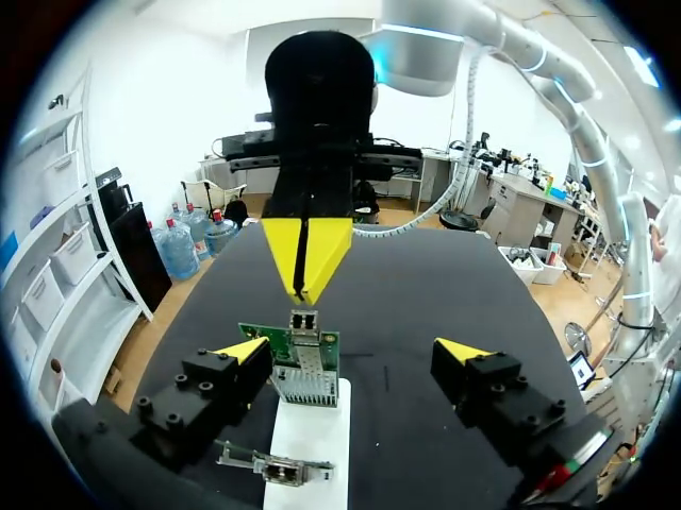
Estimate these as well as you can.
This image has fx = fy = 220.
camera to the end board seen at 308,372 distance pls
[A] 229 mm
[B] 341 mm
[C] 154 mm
C
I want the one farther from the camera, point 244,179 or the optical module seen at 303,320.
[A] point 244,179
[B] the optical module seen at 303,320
A
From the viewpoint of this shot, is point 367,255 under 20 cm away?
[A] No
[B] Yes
A
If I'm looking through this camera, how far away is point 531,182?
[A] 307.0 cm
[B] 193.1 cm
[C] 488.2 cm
B
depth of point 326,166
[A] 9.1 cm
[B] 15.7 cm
B
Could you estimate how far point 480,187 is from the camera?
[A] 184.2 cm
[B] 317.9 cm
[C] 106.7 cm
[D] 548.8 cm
A
